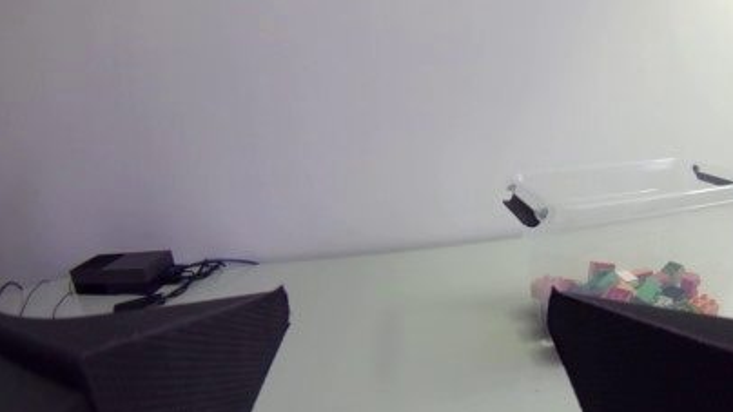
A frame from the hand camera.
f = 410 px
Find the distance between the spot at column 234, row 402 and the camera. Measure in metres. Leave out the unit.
0.076
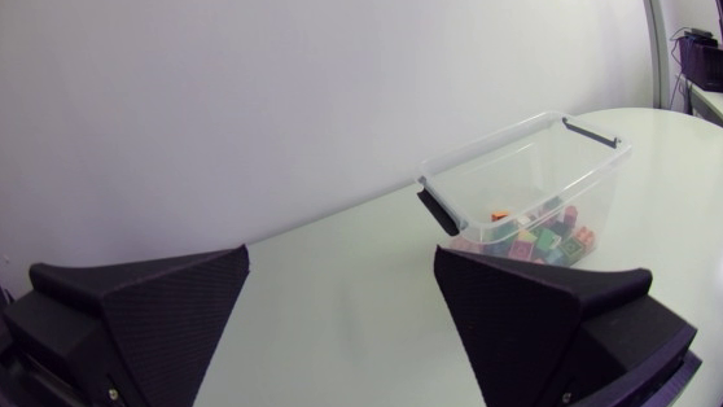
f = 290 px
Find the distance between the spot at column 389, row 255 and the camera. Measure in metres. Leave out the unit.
0.534
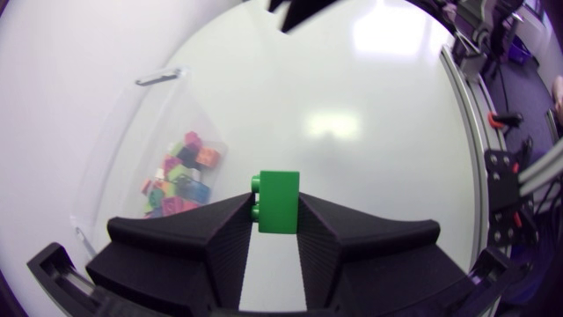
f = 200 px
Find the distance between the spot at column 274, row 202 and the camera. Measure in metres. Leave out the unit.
0.099
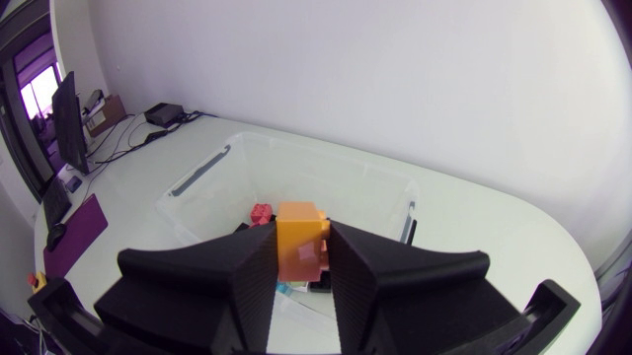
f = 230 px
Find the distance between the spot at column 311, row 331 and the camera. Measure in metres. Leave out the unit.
0.260
